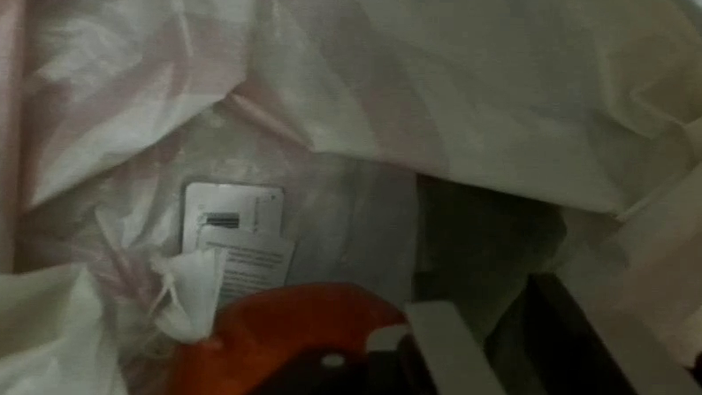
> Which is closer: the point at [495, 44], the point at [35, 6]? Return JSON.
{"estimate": "point at [35, 6]"}
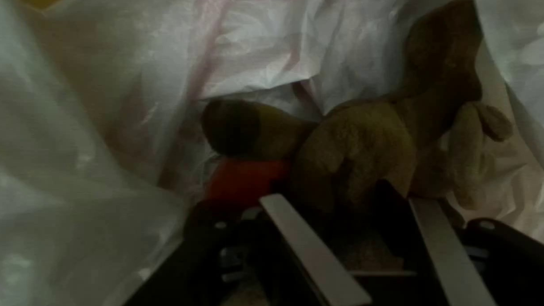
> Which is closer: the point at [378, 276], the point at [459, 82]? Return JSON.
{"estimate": "point at [378, 276]"}
